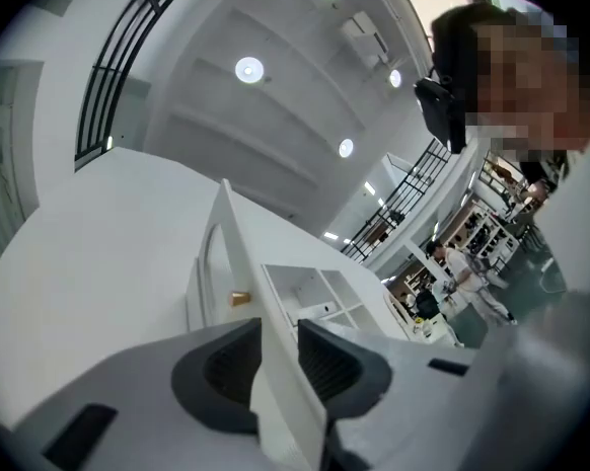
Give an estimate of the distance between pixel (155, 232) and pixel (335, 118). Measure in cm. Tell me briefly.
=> From pixel (155, 232) to pixel (335, 118) it is 538 centimetres.
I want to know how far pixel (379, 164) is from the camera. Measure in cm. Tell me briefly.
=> Pixel (379, 164) is at a depth of 510 centimetres.
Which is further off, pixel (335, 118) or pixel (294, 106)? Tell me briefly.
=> Of pixel (335, 118) and pixel (294, 106), the one with the larger depth is pixel (335, 118).
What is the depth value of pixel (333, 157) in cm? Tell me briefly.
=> Pixel (333, 157) sits 512 centimetres from the camera.
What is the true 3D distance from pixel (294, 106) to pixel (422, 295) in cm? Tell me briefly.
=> From pixel (294, 106) to pixel (422, 295) it is 582 centimetres.
